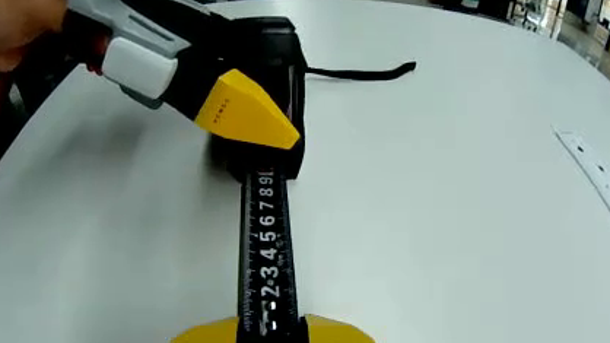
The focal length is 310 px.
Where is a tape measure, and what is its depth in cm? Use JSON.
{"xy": [267, 311], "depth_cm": 11.3}
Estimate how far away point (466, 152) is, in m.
0.20
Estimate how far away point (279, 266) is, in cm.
13.0
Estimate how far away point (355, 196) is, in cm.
17.8
